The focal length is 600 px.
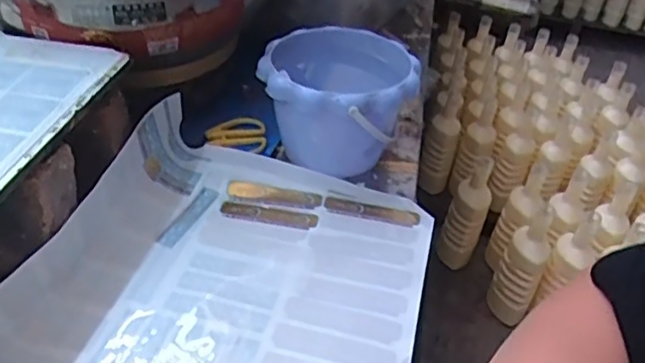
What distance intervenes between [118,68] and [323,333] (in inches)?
10.84

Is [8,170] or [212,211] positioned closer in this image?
[8,170]

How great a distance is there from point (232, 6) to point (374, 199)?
229mm

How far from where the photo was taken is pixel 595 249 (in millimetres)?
1155

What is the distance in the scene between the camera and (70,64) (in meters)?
0.500

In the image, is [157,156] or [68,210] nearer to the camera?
[68,210]

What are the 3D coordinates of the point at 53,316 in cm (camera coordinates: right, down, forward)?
(-20.4, 10.2, 45.8)

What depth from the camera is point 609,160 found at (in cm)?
143.6

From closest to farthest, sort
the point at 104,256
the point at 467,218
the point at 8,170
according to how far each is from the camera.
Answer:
the point at 8,170 < the point at 104,256 < the point at 467,218

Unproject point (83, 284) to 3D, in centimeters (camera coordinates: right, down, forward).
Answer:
(-19.1, 8.2, 48.2)

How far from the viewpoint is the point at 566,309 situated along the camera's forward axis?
34.3 centimetres

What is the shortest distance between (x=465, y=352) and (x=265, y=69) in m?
0.795

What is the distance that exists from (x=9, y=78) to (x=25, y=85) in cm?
2.0

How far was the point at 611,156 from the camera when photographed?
144.7 cm

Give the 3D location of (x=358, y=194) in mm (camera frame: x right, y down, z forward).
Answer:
(35, 13, 601)

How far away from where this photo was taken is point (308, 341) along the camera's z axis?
18.17 inches

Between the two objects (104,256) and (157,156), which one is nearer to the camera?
(104,256)

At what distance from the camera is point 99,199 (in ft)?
1.678

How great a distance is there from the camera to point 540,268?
112.8 centimetres

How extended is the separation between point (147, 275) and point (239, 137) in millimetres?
197

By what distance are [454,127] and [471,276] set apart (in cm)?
35.8

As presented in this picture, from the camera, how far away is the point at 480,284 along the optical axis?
4.244 ft

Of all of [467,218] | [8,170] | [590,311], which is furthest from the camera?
[467,218]
